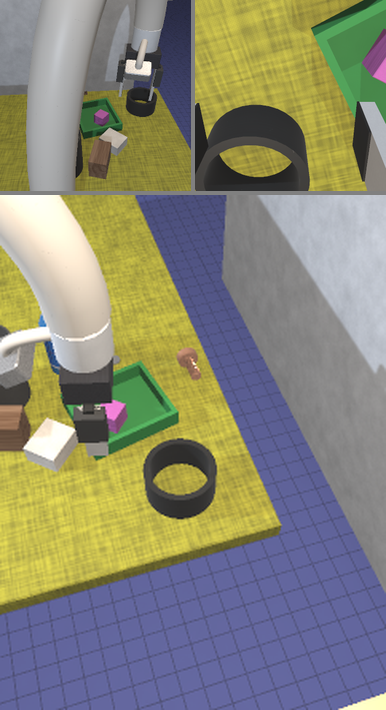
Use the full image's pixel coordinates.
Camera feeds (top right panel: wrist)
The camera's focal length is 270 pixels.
Question: Tell me the distance from the camera to point (x=275, y=115). Use a full sentence.
Answer: The camera is separated from point (x=275, y=115) by 0.228m.

Question: Can you tell if point (x=291, y=69) is more than 0.5m away from the camera? Answer yes or no.
Answer: no

Question: what depth is point (x=336, y=79) at
Use a full sentence.
Answer: Point (x=336, y=79) has a depth from the camera of 0.200m.

Question: What's the distance to point (x=204, y=59) from the camera position? Use a full sentence.
Answer: The estimated depth of point (x=204, y=59) from the camera is 0.217m.

Question: What depth does the camera see point (x=294, y=49) at? Use a full sentence.
Answer: The distance from the camera to point (x=294, y=49) is 0.215m.

Question: How much distance lies between point (x=291, y=69) and point (x=336, y=79), point to point? Use a full sentence.
Answer: The Euclidean distance from point (x=291, y=69) to point (x=336, y=79) measures 0.042m.

Question: Distance of point (x=279, y=58) from the lens? Use a full sentence.
Answer: Looking through the camera, point (x=279, y=58) is about 0.218m away.

